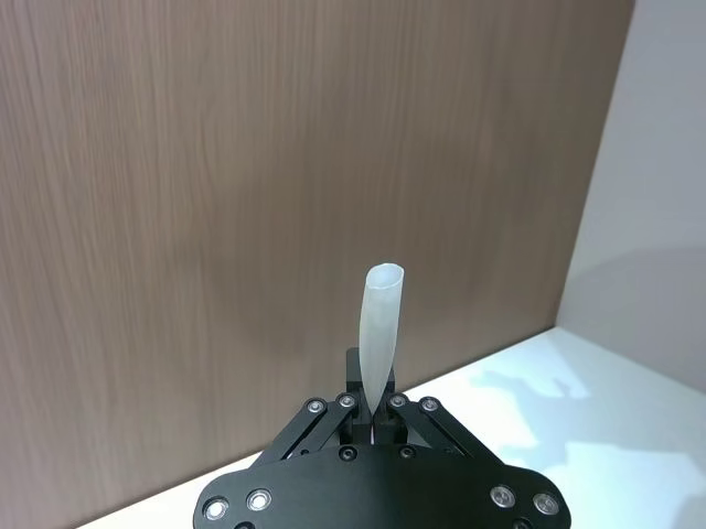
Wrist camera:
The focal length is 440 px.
Prompt: what depth is point column 501, row 258 at
(in m)
Response: ~0.677 m.

Prompt: Camera-to-point column 370, row 326 range (m)?
Response: ~0.162 m.

Prompt: How far is point column 695, row 209 from me, looking through this camera (m)?
Response: ~0.649 m.

Prompt: Estimate the camera's range to point column 396, row 61. (in m)
Response: ~0.444 m.

Prompt: In this photo, does point column 650, row 475 lie less than 1.2 m from the point the shot was taken from? Return a boolean.
Response: True

Prompt: How far is point column 695, row 209 from point column 650, row 475 (m)?
Response: ~0.395 m.

